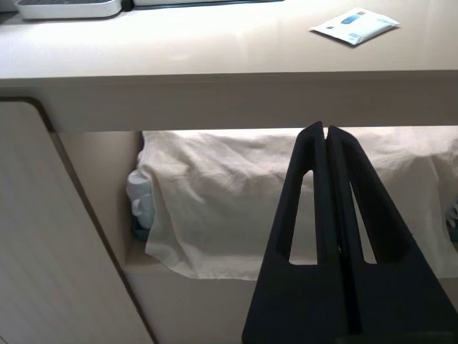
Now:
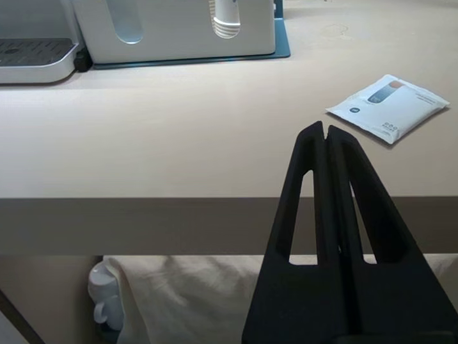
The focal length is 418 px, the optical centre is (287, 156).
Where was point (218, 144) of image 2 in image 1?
[232, 48]
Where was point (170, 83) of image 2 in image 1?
[194, 17]
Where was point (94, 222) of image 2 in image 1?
[148, 97]
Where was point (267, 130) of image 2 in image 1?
[267, 41]
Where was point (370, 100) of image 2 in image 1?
[342, 22]
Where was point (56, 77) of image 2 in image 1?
[109, 12]
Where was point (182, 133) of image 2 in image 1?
[206, 43]
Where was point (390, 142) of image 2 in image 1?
[353, 43]
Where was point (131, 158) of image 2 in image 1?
[172, 56]
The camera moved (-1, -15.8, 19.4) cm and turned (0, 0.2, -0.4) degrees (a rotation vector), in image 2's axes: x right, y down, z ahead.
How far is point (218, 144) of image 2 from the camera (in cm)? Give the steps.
In image 1: (232, 48)
Lens distortion: small
Corrected for the turn = (232, 48) rotated by (0, -0.2, 0.4) degrees = (231, 48)
Parallax in y = 48 - 144 = -96 px
Pixels from centre = 48 - 156 = -108 px
Depth = (focal length * move down - pixels from centre * move ahead) / parallax = (418 * (-15.8) - (-108) * 19.4) / (-96) = (-6604.4 - (-2095.2)) / (-96) = -4509.2 / (-96) = 47.0 cm
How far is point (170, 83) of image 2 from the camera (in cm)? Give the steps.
In image 1: (194, 17)
Lens distortion: small
Corrected for the turn = (194, 17) rotated by (0, -0.2, 0.4) degrees = (193, 16)
Parallax in y = 16 - 83 = -67 px
Pixels from centre = 16 - 156 = -140 px
Depth = (focal length * move down - pixels from centre * move ahead) / parallax = (418 * (-15.8) - (-140) * 19.4) / (-67) = (-6604.4 - (-2716)) / (-67) = -3888.4 / (-67) = 58.0 cm
